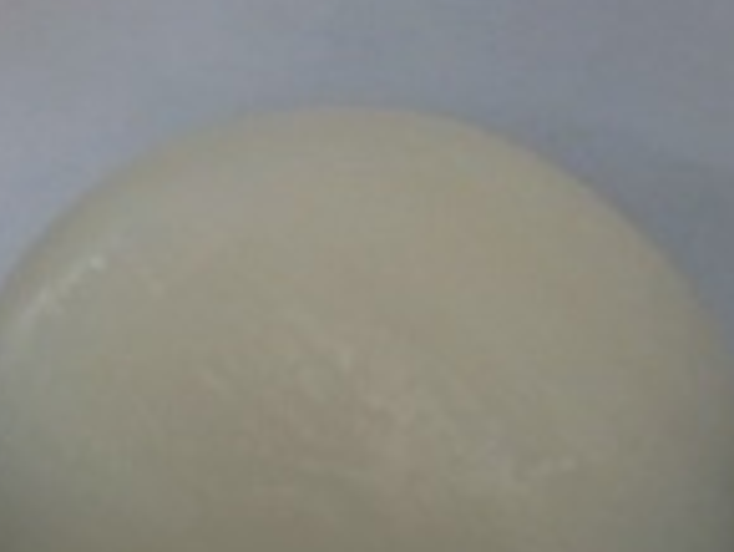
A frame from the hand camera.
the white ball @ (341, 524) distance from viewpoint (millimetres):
70
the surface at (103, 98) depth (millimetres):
153
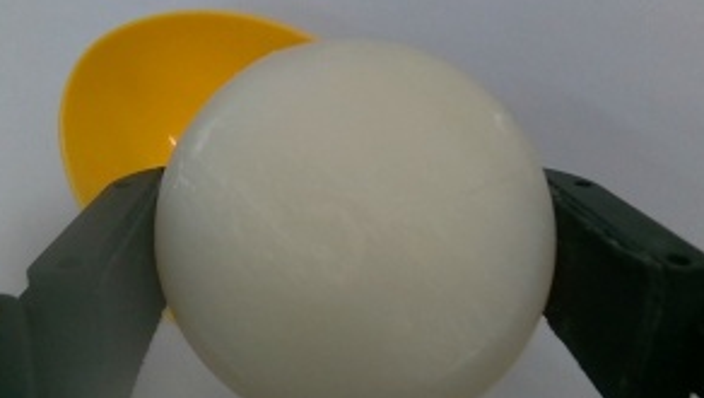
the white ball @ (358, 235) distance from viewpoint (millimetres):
75
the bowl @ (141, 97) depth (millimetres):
146
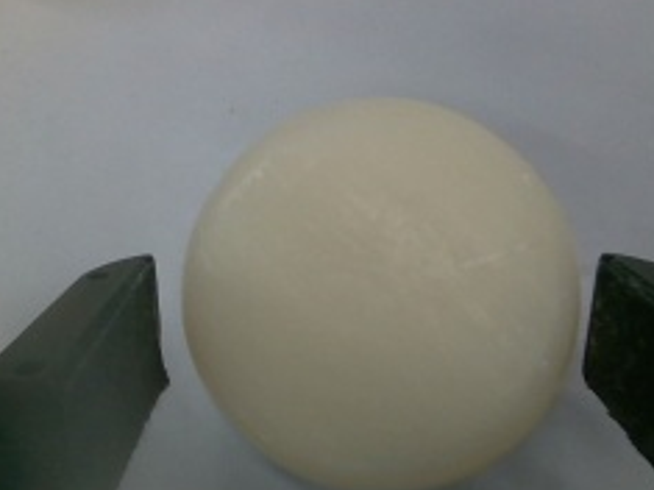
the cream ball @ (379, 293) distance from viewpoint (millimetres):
77
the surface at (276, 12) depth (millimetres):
152
